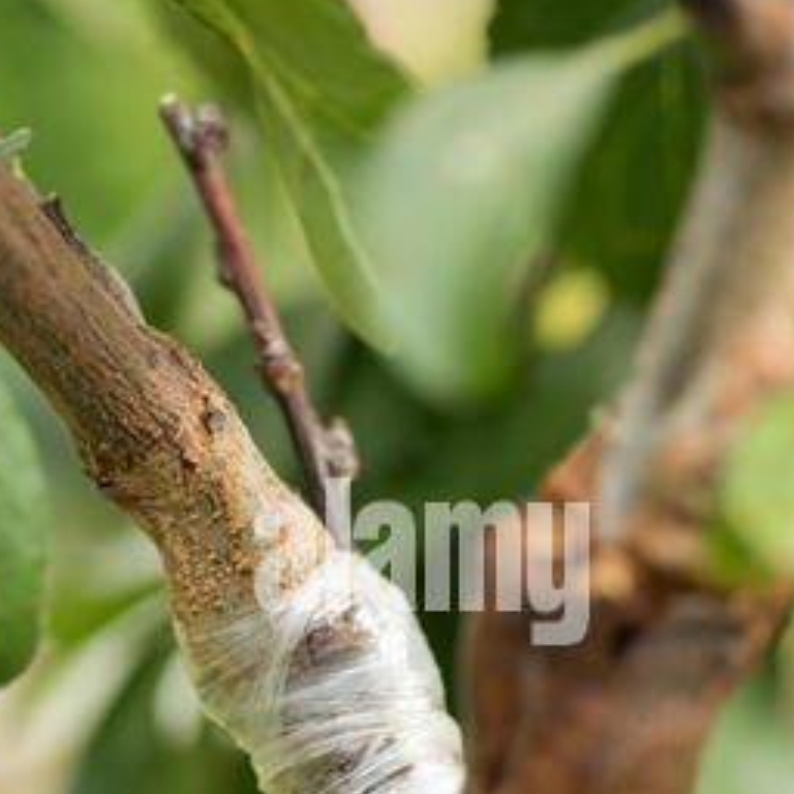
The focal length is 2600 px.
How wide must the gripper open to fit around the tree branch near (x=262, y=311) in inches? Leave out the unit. 0.2
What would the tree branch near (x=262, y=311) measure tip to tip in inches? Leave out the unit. 3.8
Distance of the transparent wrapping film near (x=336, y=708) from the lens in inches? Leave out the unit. 18.5
